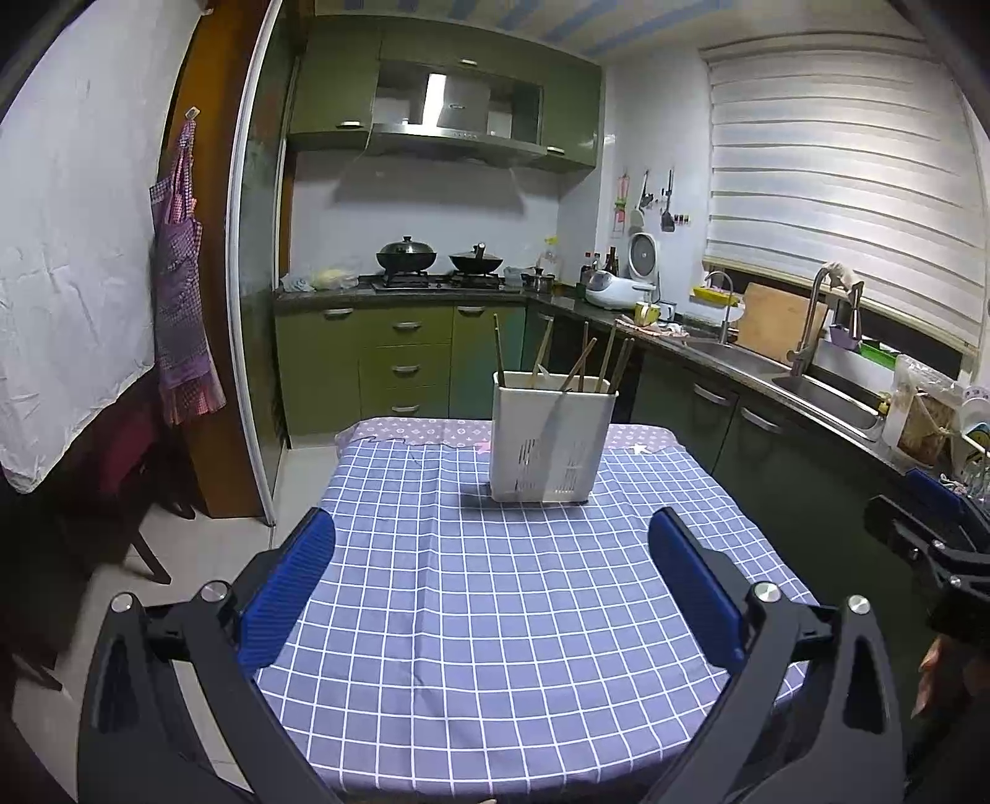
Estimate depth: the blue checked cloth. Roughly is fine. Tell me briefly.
Depth: 29 centimetres.
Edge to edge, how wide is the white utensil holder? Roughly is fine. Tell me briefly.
14 centimetres, roughly.
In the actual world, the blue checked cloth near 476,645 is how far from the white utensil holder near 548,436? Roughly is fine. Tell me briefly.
Best guess: 25 centimetres.
